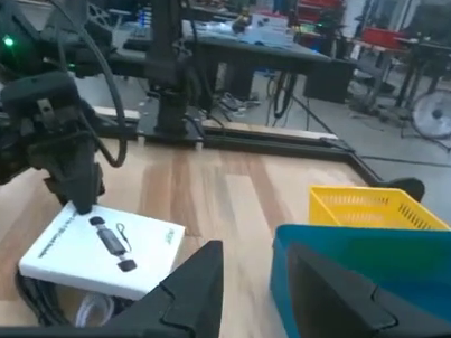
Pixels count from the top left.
Forward distance along the gripper's axis, fingertips to the small blue bin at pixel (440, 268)?
A) 436 mm
B) 278 mm
Answer: B
Would the jaws have to travel up or down in the wrist-cam image to be aimed directly at the small blue bin?
A) down
B) up
Answer: A
What's the lateral misalignment of the small blue bin relative to the jaws?
A) 250 mm to the left
B) 250 mm to the right
Answer: B
